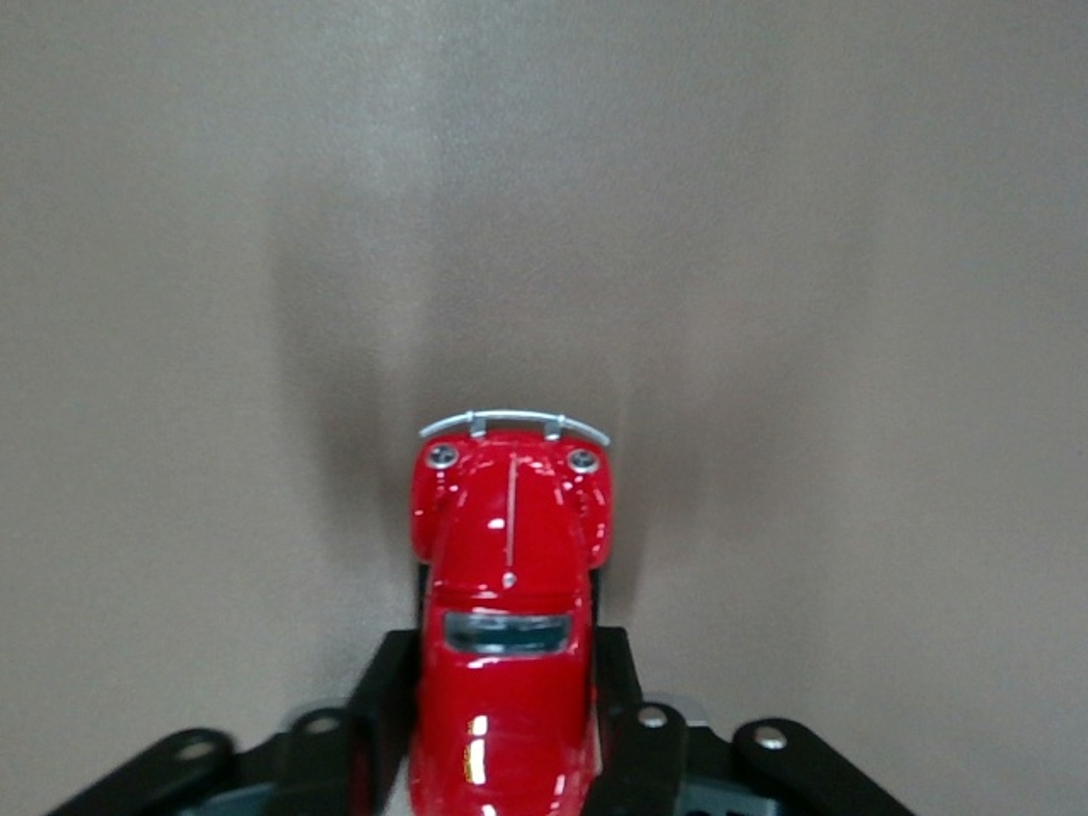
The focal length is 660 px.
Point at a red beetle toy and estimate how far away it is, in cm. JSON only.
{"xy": [512, 505], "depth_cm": 13.9}
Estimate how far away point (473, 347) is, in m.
0.152
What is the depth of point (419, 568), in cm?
15.5
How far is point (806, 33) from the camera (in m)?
0.144
